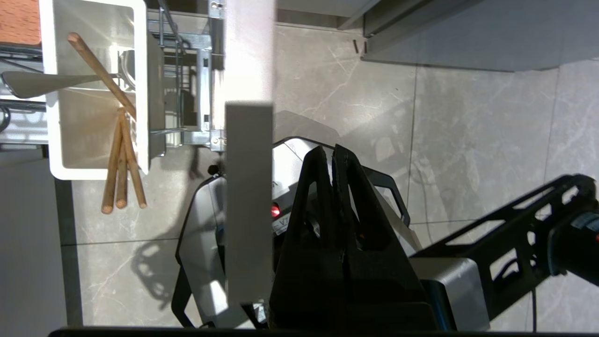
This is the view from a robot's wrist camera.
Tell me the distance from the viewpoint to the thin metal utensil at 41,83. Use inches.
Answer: 10.3
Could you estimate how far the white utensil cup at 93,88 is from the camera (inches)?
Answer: 12.4
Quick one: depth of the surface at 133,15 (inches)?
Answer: 12.0
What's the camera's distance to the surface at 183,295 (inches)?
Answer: 27.5
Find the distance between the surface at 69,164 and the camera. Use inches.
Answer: 11.4
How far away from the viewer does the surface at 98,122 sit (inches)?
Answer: 12.7
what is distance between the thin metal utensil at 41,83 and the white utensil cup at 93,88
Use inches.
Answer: 2.2
